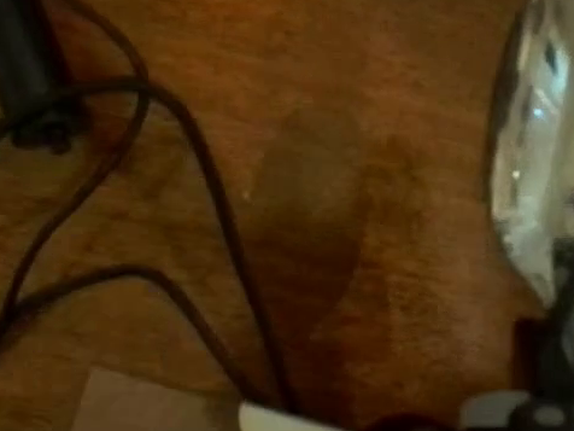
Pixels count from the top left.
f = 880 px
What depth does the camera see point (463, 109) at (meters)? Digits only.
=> 0.29
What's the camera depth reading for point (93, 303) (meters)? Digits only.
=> 0.28
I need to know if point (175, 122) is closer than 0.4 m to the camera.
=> Yes.
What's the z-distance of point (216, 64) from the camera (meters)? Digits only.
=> 0.29
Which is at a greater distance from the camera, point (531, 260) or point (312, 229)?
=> point (312, 229)
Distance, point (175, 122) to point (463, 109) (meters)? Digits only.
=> 0.09
